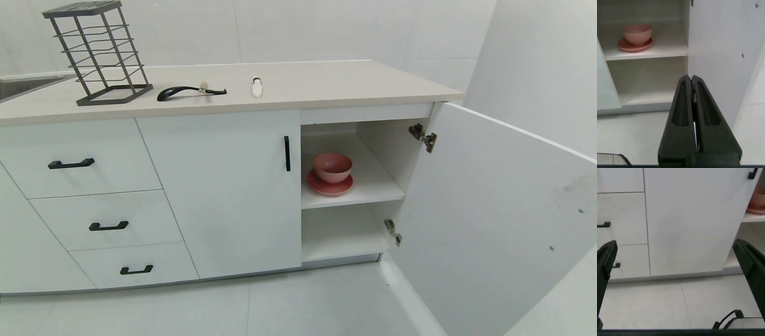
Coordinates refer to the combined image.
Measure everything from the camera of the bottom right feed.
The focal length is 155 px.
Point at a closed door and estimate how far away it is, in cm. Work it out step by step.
Location: (694, 214)
Edges: (647, 221), (740, 221)
Apparent size = 740 - 647 = 93 px
Actual size ≈ 36.4 cm
Depth = focal length × actual size / apparent size = 155 × 36.4 / 93 = 60.7 cm
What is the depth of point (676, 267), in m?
0.73
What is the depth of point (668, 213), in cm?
55.3
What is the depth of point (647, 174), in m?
0.47
